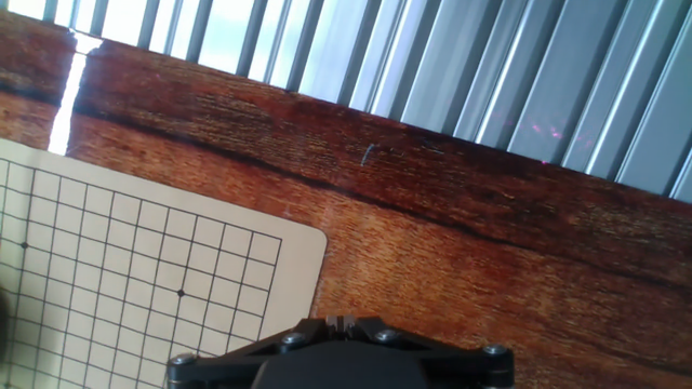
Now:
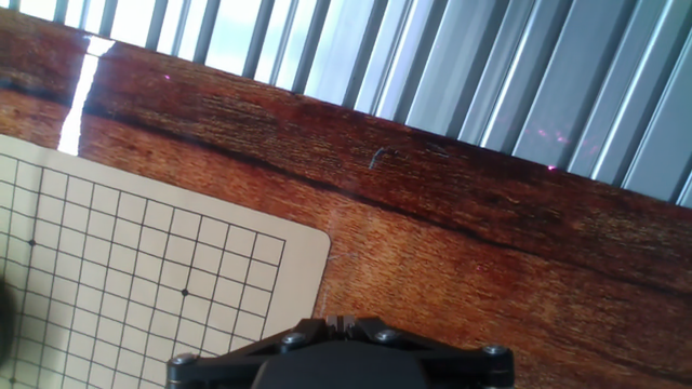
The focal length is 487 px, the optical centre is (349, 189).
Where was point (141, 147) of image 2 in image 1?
[134, 147]
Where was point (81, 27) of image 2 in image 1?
[72, 26]
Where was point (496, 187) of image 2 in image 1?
[492, 183]
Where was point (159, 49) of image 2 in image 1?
[151, 47]
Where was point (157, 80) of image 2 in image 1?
[150, 79]
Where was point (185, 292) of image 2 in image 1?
[181, 292]
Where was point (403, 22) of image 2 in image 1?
[397, 19]
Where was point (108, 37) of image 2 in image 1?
[99, 36]
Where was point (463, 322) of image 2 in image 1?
[460, 317]
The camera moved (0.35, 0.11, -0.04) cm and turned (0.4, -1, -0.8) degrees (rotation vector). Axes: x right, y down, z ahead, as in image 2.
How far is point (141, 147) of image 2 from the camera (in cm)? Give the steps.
Match in image 1: (134, 147)
Lens distortion: small
With the camera's turn undone = (134, 147) rotated by (-0.4, 1, 0.8) degrees = (145, 148)
Shift in x = 145 - 141 = 4 px, too small to triangulate
Estimated depth ≈ 39.3 cm
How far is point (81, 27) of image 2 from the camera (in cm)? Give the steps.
Match in image 1: (72, 26)
Lens distortion: small
With the camera's turn undone = (72, 26) rotated by (-0.4, 1, 0.8) degrees = (86, 28)
Shift in x = 86 - 81 = 5 px, too small to triangulate
Estimated depth ≈ 38.4 cm
